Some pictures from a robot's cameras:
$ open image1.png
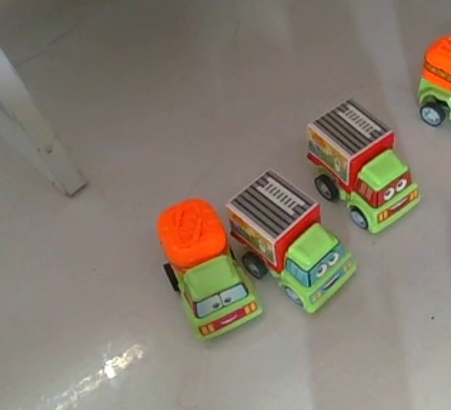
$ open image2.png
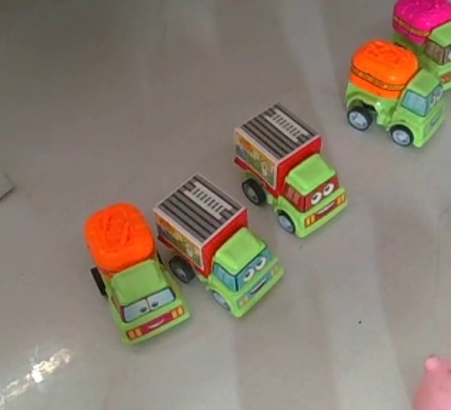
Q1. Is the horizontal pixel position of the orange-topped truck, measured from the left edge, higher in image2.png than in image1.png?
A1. no

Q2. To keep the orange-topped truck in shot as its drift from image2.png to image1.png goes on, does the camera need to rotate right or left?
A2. right

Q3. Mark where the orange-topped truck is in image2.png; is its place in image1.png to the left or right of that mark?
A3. right

